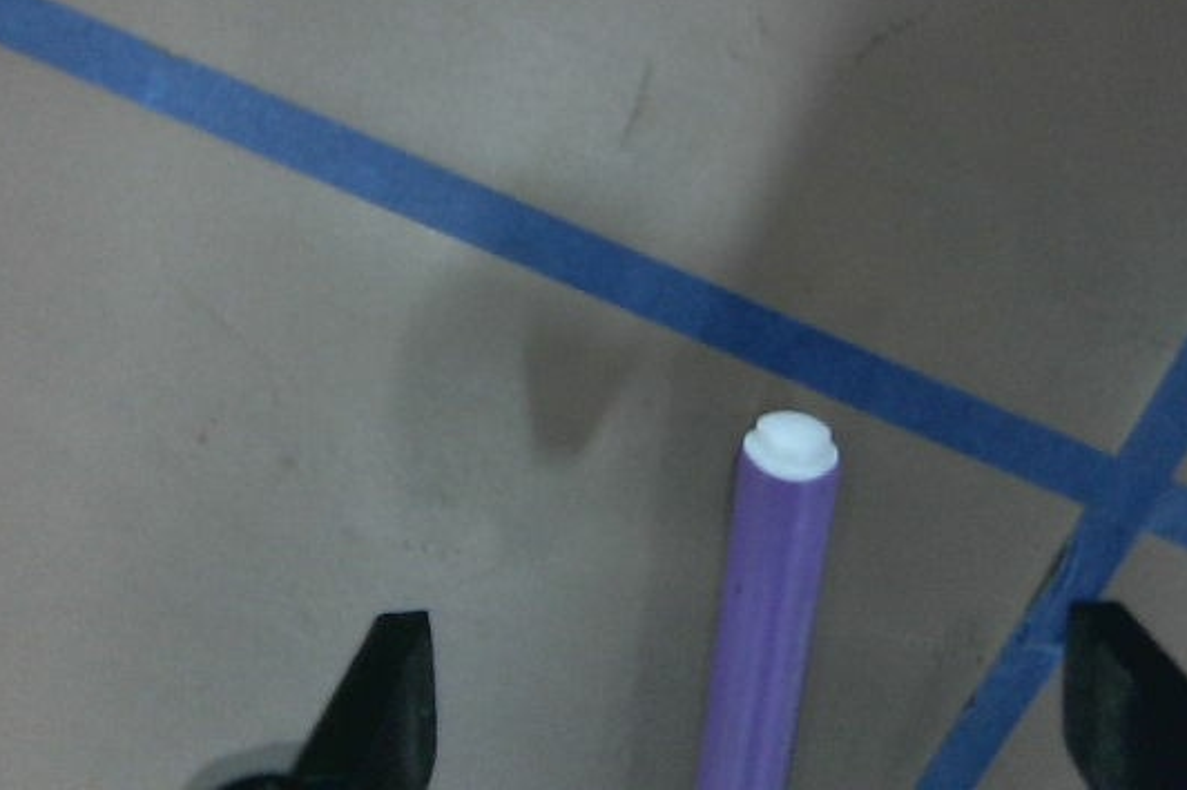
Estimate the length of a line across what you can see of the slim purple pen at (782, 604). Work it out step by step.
True size: about 1.6 cm
Opposite edges: (722, 597), (815, 608)
Size in pixels = sqrt((815 - 722)^2 + (608 - 597)^2) = 94 px
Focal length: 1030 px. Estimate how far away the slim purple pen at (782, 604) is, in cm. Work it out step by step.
Distance = focal length * true size / size in pixels = 1030 * 1.6 / 94 = 17.5 cm
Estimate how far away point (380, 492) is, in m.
0.181
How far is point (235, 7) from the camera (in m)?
0.159
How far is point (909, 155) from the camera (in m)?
0.160
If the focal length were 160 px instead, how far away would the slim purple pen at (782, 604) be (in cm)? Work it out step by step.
Distance = focal length * true size / size in pixels = 160 * 1.6 / 94 = 2.7 cm
